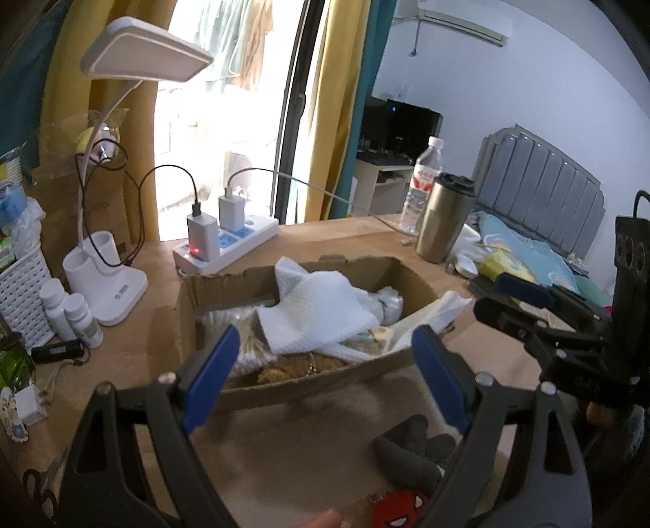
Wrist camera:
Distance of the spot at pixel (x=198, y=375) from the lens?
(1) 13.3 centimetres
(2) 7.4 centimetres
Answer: 2
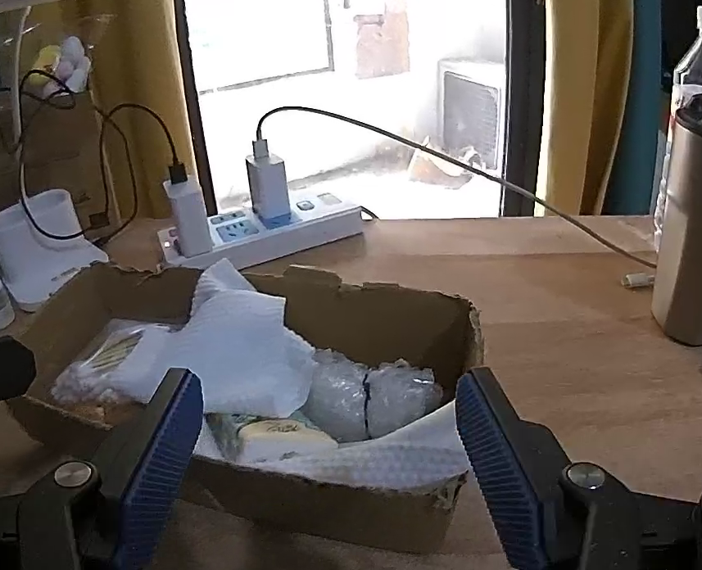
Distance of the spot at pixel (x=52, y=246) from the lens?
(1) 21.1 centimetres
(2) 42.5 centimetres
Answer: 2
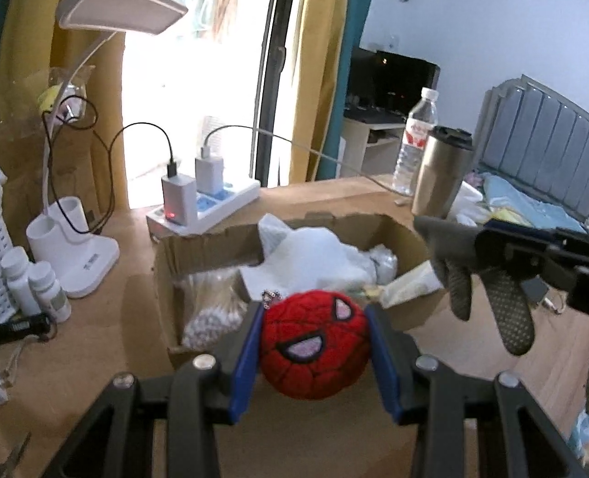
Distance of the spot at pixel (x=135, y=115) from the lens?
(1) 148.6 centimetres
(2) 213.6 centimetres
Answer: 1
